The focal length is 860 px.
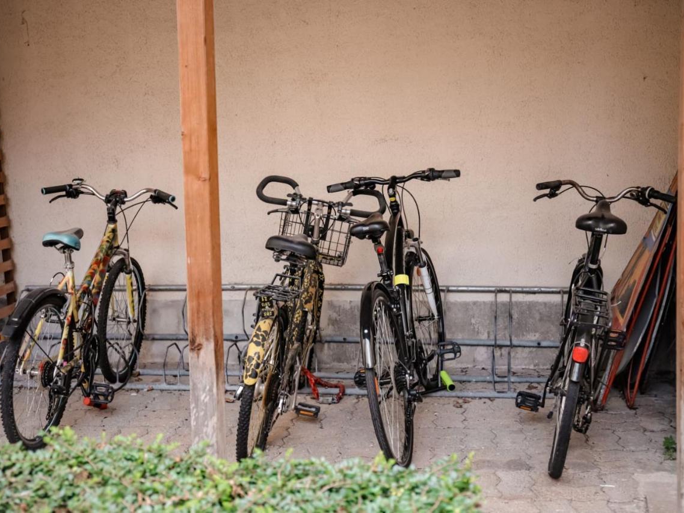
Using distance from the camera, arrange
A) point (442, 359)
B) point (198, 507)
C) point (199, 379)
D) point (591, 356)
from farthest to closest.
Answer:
point (442, 359) → point (591, 356) → point (199, 379) → point (198, 507)

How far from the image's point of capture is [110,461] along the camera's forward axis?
2.52 m

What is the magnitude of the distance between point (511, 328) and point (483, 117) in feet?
4.51

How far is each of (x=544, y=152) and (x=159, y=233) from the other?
102 inches

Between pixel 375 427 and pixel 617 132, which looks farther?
pixel 617 132

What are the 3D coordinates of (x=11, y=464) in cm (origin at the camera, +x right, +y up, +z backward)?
(-97, -61, -253)

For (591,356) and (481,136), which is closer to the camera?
(591,356)

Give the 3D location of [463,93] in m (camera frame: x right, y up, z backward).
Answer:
(0.77, 1.03, -5.47)

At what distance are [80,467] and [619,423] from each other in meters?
3.24

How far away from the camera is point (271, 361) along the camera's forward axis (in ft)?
13.4

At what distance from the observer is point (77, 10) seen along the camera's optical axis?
5.73 meters

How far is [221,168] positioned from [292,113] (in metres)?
0.59

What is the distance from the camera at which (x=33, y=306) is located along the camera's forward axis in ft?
14.1

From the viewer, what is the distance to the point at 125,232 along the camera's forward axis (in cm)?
605

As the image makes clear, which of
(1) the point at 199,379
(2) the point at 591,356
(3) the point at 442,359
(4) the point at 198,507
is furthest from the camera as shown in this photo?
(3) the point at 442,359

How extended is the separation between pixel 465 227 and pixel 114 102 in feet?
8.13

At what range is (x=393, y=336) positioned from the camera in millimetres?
4355

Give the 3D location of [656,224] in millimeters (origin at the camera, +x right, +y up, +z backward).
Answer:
(1731, 179, -4787)

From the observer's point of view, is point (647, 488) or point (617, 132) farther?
point (617, 132)

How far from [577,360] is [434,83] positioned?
2.25 metres

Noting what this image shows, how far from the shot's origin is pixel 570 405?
3.92 metres

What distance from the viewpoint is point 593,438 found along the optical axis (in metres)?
4.57

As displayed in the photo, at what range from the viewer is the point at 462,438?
4.63 metres
